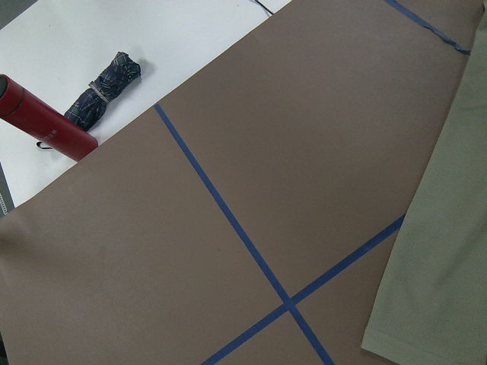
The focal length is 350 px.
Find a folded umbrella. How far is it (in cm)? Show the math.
Location: (103, 92)
Edges: (92, 81), (112, 100)
Apparent size = √((112 − 92)² + (100 − 81)²) = 28 px
True size ≈ 6.0 cm
Distance from the camera = focal length × true size ÷ apparent size = 350 × 6.0 ÷ 28 = 75.0 cm
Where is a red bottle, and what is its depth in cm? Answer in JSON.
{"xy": [38, 115], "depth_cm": 64.4}
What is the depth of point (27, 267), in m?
0.576
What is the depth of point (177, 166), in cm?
56.2
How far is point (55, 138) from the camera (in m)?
0.690
